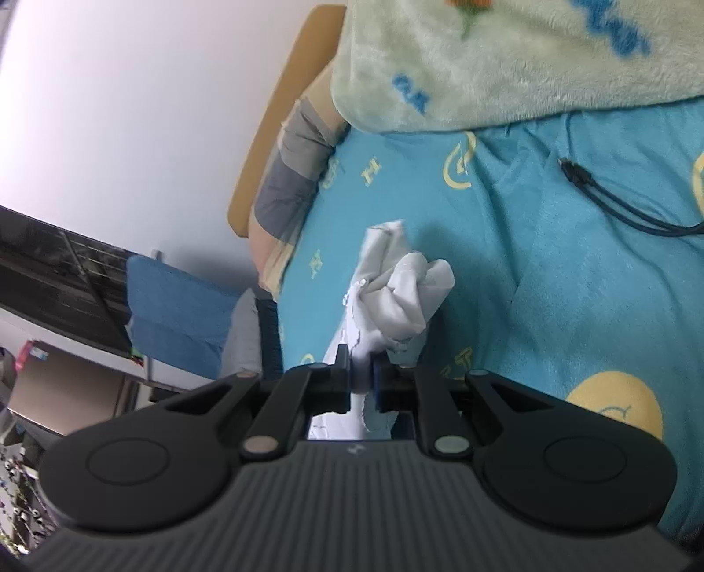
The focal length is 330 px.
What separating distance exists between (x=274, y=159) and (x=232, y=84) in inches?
17.63

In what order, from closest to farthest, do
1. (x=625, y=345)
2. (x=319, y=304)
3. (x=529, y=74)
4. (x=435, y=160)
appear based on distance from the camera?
1. (x=625, y=345)
2. (x=529, y=74)
3. (x=435, y=160)
4. (x=319, y=304)

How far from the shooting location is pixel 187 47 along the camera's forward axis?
2.611 feet

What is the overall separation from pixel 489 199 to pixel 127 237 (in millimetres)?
1430

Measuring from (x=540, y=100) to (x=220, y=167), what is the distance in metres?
1.125

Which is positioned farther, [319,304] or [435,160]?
[319,304]

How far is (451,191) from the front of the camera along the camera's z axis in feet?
1.048

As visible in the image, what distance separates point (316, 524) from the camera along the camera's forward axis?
3.7cm

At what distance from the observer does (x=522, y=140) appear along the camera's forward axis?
9.88 inches

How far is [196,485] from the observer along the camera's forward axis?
4.1cm

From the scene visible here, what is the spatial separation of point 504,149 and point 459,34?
123 millimetres

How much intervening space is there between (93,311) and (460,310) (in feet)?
6.545

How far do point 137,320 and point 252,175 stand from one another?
92.8 cm

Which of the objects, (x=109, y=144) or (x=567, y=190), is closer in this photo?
(x=567, y=190)

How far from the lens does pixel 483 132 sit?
0.309 m

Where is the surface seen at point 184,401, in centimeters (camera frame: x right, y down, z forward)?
(-4.4, 3.3, 6.9)

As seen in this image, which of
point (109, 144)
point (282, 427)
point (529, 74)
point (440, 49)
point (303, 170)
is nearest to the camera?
point (282, 427)

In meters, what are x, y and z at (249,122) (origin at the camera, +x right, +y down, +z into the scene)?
(-0.379, -0.521, 1.011)

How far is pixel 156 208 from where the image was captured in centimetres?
111.8

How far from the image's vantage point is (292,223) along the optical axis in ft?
2.463

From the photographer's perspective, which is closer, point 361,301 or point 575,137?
point 361,301

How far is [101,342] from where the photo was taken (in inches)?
61.41

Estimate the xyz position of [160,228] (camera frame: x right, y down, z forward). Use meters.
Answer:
(-0.820, -0.183, 1.171)
